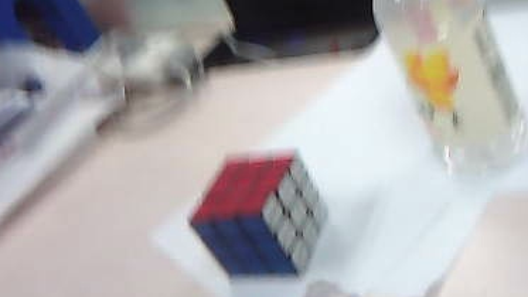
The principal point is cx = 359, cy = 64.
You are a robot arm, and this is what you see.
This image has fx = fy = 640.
How is the bottle positioned relative to the camera? Give its x, y, z in mm, where the axes are x right, y down, z forward. Answer: (39, -31, 367)
